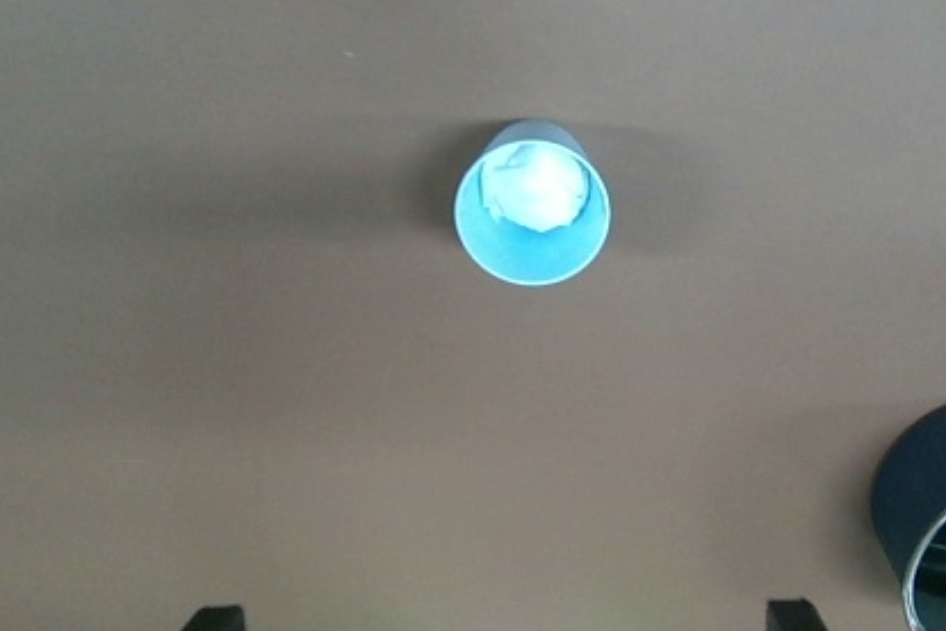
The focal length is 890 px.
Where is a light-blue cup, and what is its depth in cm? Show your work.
Location: (534, 174)
Edge pixels: (478, 264), (585, 157)
Size in the image = √((585 - 478)² + (264 - 157)²) = 151 px
Real size ≈ 8.3 cm
Distance = focal length · real size / size in the image = 890 · 8.3 / 151 = 48.9 cm
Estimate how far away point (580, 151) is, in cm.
49.0
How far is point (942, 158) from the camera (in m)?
0.509
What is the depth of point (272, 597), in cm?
64.6
